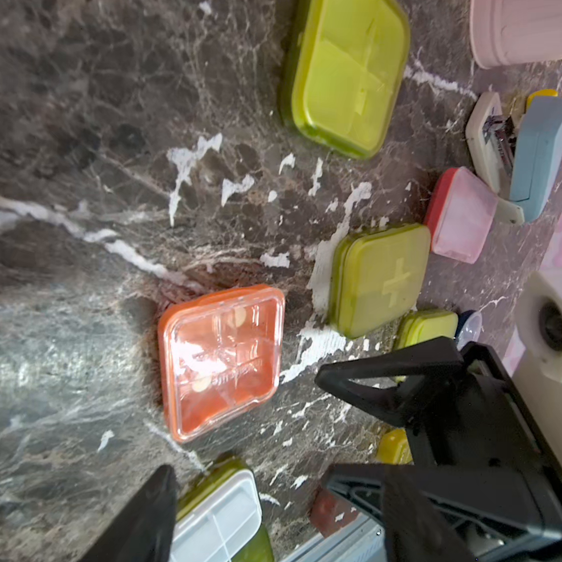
### How deep is the yellow-green lid at column 346, row 56 relative to the fingertips, in the gripper's pointing direction?
a: 12.5 cm
b: 24.8 cm
a

### Gripper needs to face the yellow-green lid at column 346, row 56. What's the shift across and up/down?
a: right: 3.3 cm; up: 11.0 cm
b: left: 3.3 cm; up: 11.0 cm
c: right: 3.3 cm; down: 11.0 cm
d: left: 3.3 cm; down: 11.0 cm
a

